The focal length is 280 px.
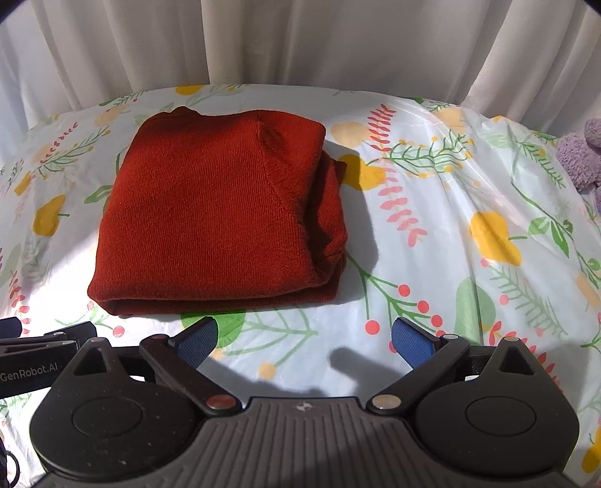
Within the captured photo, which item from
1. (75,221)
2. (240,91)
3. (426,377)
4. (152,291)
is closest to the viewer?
(426,377)

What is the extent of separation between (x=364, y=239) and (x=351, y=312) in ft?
0.247

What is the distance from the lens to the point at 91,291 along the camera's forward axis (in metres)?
0.185

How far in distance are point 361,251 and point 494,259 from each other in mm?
151

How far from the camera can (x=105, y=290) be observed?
185 mm

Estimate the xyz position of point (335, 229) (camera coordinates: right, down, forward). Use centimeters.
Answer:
(2.5, -2.2, 23.2)

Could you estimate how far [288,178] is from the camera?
243 mm

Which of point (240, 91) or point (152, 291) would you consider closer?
point (152, 291)

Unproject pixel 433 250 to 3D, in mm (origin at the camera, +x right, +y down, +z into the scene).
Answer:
(129, -5, 262)

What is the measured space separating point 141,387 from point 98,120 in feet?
1.848

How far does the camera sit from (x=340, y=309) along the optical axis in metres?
0.233

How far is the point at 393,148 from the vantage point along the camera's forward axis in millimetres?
337

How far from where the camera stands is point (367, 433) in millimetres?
48

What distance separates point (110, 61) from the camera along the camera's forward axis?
348 mm

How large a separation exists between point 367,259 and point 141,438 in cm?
23.7

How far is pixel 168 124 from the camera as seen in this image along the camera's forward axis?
279 mm

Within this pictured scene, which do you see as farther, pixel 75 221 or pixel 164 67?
pixel 164 67

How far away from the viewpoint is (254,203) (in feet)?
0.745

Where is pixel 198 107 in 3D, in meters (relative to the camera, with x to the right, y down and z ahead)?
(-0.168, -0.234, 0.375)

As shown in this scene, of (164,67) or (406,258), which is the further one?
(164,67)

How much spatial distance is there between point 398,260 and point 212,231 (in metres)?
0.171

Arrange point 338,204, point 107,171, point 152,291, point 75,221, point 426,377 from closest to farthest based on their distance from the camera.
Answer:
1. point 426,377
2. point 152,291
3. point 338,204
4. point 75,221
5. point 107,171

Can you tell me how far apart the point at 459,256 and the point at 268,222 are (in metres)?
0.192
